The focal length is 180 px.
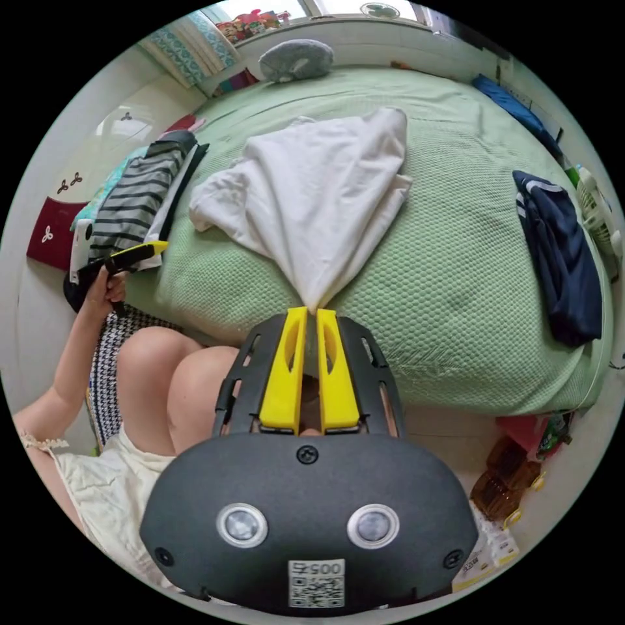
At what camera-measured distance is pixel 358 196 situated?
7.56 inches

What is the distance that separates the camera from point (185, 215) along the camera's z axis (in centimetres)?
33.8

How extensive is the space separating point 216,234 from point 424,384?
1.318ft

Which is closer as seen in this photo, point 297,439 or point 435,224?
point 297,439

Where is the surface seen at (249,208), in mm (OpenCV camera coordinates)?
(-92, -152, 226)

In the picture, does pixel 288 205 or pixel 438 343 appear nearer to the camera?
pixel 438 343

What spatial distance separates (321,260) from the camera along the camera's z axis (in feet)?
0.624

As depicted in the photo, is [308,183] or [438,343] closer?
[438,343]

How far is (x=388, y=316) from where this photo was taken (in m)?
0.186

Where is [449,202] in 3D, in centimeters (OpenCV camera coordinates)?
(18.4, -15.4, 17.8)

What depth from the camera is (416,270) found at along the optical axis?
7.12 inches

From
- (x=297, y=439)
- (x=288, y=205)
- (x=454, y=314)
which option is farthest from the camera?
(x=288, y=205)

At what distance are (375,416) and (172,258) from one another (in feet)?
1.510

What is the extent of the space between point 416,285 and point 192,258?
0.375 meters

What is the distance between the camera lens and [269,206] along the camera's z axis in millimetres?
220

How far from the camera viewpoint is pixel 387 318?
18.6 centimetres

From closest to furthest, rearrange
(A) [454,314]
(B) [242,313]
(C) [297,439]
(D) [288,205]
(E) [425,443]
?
(C) [297,439]
(A) [454,314]
(D) [288,205]
(B) [242,313]
(E) [425,443]

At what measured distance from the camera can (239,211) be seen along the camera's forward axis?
0.831 ft

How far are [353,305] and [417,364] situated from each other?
0.102 m

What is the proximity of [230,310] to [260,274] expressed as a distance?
74 mm

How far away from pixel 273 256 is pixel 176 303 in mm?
253

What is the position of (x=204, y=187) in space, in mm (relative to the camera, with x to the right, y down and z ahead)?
(-209, -242, 258)

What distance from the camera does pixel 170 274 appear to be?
32.0 centimetres
